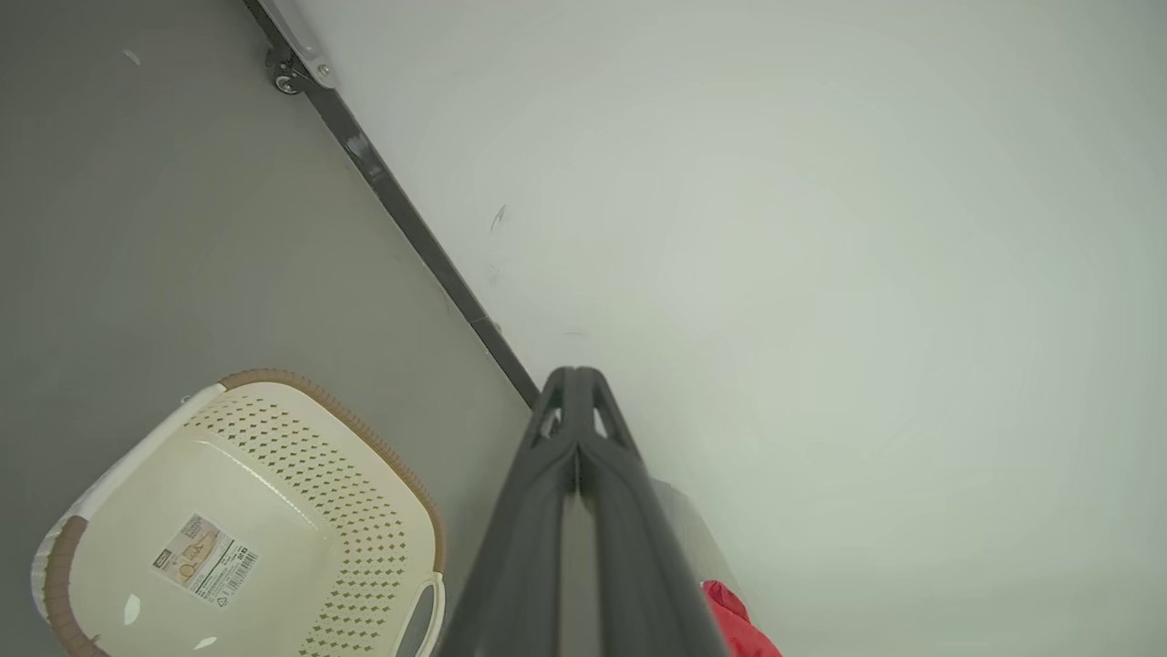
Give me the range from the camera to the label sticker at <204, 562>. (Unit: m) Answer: About 0.408 meters.
